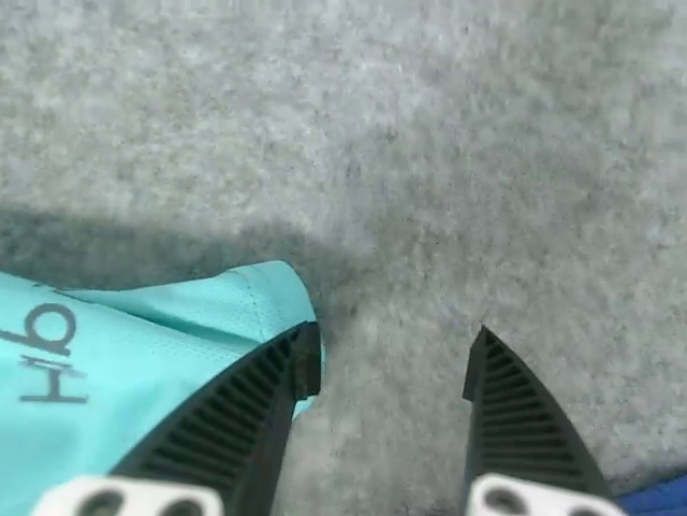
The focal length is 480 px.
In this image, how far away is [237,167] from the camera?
15.7cm

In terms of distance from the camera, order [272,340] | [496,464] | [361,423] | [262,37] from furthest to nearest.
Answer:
[361,423], [262,37], [272,340], [496,464]

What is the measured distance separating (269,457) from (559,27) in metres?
0.154

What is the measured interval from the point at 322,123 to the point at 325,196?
2.3cm

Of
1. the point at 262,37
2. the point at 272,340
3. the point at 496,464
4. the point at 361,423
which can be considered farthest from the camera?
the point at 361,423

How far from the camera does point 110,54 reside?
14.9 cm

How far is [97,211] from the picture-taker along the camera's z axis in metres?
0.156

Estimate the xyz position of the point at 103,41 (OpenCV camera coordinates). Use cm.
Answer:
(-7.6, -6.6, 14.8)

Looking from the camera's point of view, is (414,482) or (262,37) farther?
(414,482)

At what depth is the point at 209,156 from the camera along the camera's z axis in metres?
0.156

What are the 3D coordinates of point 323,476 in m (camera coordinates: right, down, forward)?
(-0.011, 0.079, 0.175)

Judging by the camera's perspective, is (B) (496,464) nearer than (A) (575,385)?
Yes

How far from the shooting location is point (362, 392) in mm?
171

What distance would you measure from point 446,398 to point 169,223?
11.3 centimetres

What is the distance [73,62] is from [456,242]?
134 mm

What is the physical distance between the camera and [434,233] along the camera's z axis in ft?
0.540

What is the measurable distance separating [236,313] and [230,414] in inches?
1.72

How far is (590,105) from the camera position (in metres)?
0.162

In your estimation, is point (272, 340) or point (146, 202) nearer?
point (272, 340)

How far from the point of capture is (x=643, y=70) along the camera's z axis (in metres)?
0.162

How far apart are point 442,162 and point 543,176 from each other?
0.115 ft

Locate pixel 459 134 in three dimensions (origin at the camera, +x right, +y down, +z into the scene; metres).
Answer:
(0.035, -0.041, 0.160)

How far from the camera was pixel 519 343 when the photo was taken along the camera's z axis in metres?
0.173
